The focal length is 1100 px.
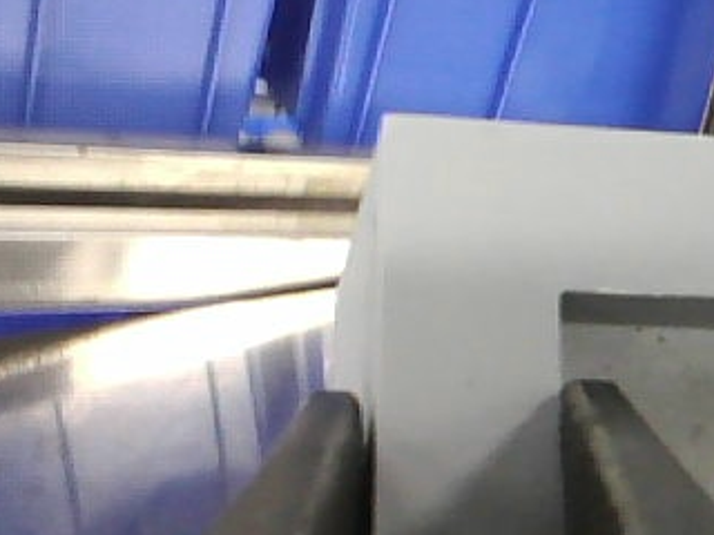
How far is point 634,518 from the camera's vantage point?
8.8 cm

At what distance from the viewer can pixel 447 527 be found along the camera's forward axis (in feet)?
0.359

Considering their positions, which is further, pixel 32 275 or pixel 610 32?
pixel 610 32

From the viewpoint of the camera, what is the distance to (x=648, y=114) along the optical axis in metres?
0.785

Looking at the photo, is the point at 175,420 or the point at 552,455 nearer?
the point at 552,455

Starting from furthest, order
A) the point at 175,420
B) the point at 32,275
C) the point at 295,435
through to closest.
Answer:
the point at 32,275 > the point at 175,420 > the point at 295,435

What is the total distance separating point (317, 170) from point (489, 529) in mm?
562

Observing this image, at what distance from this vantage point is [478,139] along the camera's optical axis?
11.7 centimetres

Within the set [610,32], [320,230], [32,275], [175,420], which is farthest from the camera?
[610,32]

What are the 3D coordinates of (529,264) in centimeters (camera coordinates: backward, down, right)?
(-11.5, 0.0, 1.8)

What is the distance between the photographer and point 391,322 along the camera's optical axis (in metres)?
0.111

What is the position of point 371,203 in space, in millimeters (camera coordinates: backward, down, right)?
(-124, -7, 2)

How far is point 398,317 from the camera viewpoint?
111 mm

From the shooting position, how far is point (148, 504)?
49.6 cm

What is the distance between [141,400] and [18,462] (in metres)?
0.065

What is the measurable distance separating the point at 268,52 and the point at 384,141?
64.7 centimetres

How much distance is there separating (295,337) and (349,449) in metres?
0.507

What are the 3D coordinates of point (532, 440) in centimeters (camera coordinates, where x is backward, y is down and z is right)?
(-11.3, 1.8, 1.8)

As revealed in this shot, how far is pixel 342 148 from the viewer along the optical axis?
69.3cm

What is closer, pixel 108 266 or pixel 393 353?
pixel 393 353

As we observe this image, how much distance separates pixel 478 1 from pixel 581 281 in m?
0.608

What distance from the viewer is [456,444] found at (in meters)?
0.111

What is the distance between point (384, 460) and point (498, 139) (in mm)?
36
